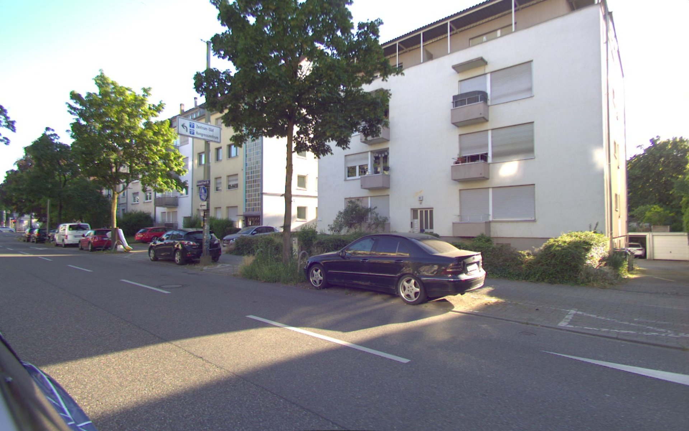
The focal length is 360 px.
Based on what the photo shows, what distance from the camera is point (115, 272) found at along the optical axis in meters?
11.6

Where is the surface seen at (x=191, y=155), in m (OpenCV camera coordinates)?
(-15.38, -5.90, 37.21)

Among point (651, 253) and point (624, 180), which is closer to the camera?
point (624, 180)

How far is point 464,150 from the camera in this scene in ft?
60.9

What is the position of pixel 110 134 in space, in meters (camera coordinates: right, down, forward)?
(-13.05, -4.43, 20.43)

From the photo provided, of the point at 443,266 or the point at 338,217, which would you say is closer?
the point at 443,266

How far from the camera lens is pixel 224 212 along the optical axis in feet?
106

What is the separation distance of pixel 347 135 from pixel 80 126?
2033 centimetres

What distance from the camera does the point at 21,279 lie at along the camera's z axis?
9.70 meters

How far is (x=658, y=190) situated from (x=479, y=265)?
210 feet

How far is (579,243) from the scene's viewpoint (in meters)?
9.76

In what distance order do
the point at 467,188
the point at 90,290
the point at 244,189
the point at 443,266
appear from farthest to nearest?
the point at 244,189 > the point at 467,188 > the point at 90,290 > the point at 443,266

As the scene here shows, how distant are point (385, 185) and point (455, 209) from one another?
4.31 metres

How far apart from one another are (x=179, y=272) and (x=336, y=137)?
6769 millimetres

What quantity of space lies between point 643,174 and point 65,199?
239ft

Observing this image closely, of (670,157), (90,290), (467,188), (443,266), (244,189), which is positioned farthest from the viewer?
(670,157)

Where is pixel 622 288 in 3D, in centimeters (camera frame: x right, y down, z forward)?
(654, 168, 827)

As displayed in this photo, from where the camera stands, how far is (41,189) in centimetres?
2929

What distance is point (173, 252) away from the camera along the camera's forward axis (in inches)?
584

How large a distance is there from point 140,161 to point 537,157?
2271cm

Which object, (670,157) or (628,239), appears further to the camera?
(670,157)

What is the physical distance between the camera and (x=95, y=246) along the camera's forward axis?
22670 millimetres

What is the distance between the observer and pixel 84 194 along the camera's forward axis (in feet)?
95.7
